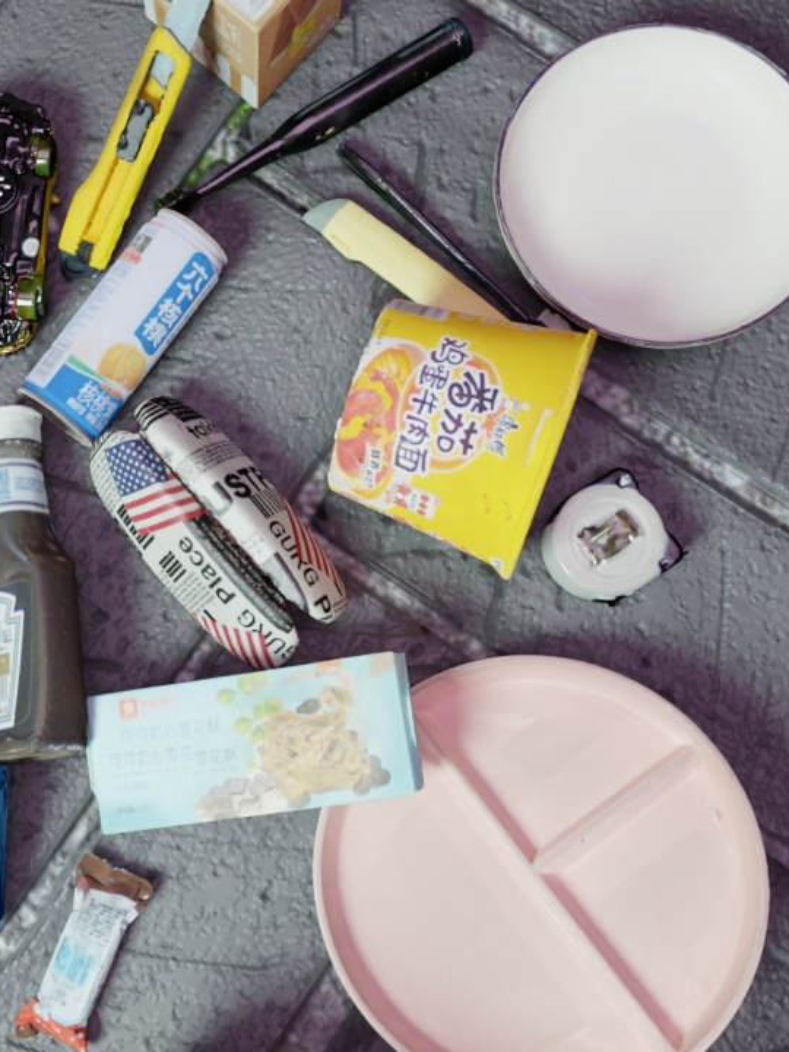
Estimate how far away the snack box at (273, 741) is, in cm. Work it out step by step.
Edges: (88, 767), (414, 720)
True size ≈ 17.6 cm
Apparent size = √((414 − 88)² + (767 − 720)²) = 329 px
Focal length ≈ 1340 px
Depth = focal length × true size / apparent size = 1340 × 17.6 / 329 = 71.7 cm
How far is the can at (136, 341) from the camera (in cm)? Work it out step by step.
Edges: (199, 225), (53, 416)
True size ≈ 13.7 cm
Apparent size = √((199 − 53)² + (416 − 225)²) = 240 px
Depth = focal length × true size / apparent size = 1340 × 13.7 / 240 = 76.5 cm
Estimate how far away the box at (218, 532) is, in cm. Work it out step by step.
Edges: (102, 435), (294, 654)
True size ≈ 16.3 cm
Apparent size = √((294 − 102)² + (654 − 435)²) = 291 px
Depth = focal length × true size / apparent size = 1340 × 16.3 / 291 = 75.1 cm
